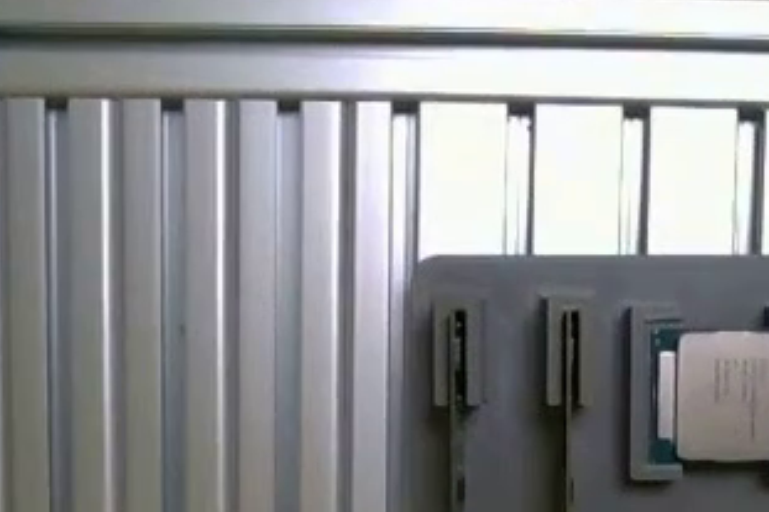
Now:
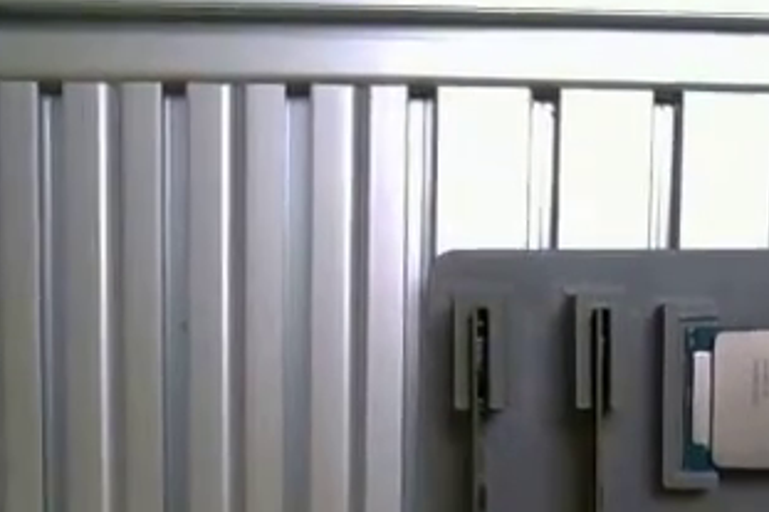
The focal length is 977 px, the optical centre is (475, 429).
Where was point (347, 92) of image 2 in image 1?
[335, 108]
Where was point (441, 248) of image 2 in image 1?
[423, 254]
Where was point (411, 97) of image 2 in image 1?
[395, 112]
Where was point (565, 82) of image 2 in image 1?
[539, 98]
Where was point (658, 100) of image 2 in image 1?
[628, 114]
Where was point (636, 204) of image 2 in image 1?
[608, 210]
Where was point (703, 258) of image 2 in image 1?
[668, 263]
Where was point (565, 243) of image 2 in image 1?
[539, 249]
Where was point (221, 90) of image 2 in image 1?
[216, 105]
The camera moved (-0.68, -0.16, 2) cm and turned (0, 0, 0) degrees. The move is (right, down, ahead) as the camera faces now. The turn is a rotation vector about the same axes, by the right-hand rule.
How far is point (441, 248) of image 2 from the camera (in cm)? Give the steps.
In image 1: (423, 254)
Lens distortion: small
With the camera's turn undone = (423, 254) rotated by (0, 0, 0) degrees = (423, 254)
Parallax in x = 423 - 441 = -18 px
Pixels from centre = 423 - 475 = -52 px
Depth = (focal length · move right - pixels from centre · move ahead) / parallax = (977 · (-0.68) - (-52) · 2) / (-18) = (-664.36 - (-104)) / (-18) = -560.36 / (-18) = 31.1 cm
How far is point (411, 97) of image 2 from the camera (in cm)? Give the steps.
In image 1: (395, 112)
Lens distortion: small
With the camera's turn undone = (395, 112) rotated by (0, 0, 0) degrees = (395, 112)
Parallax in x = 395 - 411 = -16 px
Pixels from centre = 395 - 475 = -80 px
Depth = (focal length · move right - pixels from centre · move ahead) / parallax = (977 · (-0.68) - (-80) · 2) / (-16) = (-664.36 - (-160)) / (-16) = -504.36 / (-16) = 31.5 cm
